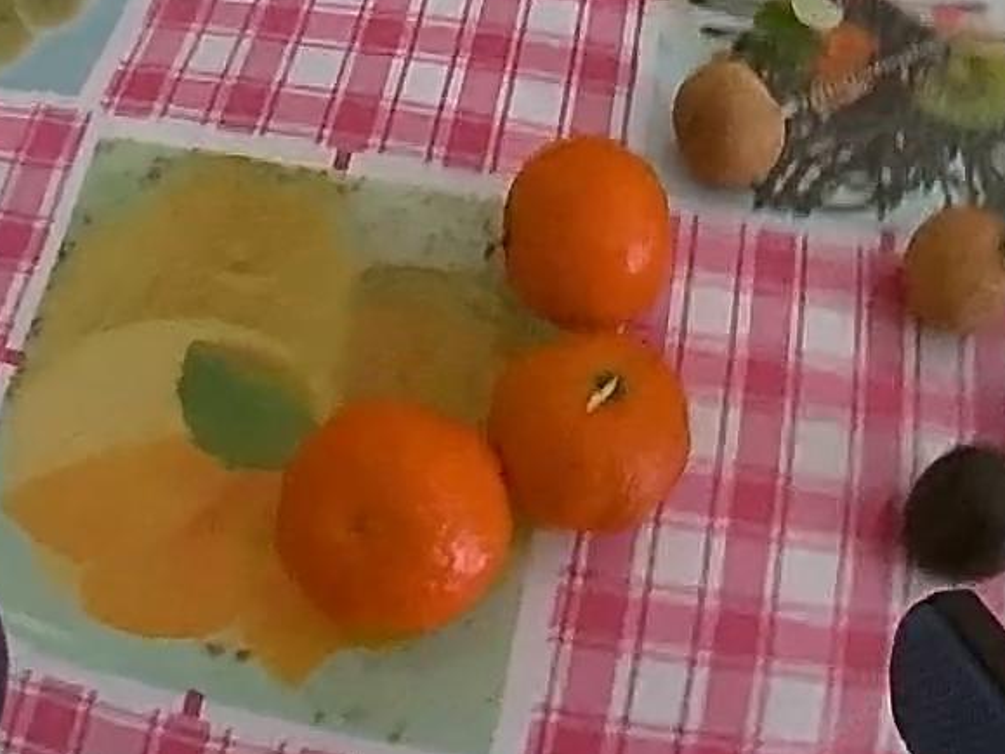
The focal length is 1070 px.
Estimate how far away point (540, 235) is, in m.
0.195
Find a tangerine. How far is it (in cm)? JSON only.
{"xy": [396, 525], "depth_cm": 16.8}
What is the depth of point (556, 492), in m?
0.178
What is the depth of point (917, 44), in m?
0.249
